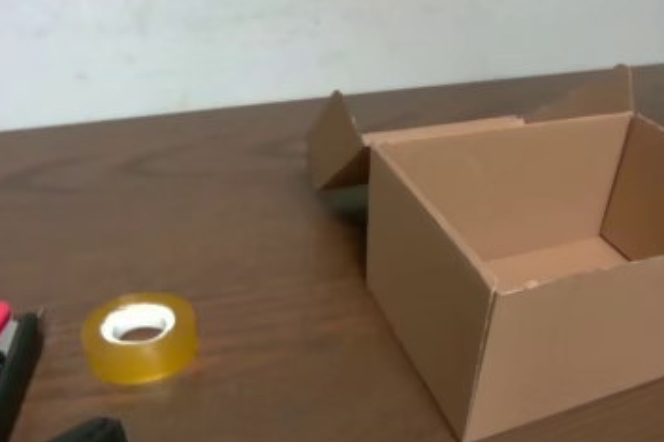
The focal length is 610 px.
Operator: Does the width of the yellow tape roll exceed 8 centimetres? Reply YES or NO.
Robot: NO.
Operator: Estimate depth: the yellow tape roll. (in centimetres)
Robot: 30.8 centimetres.
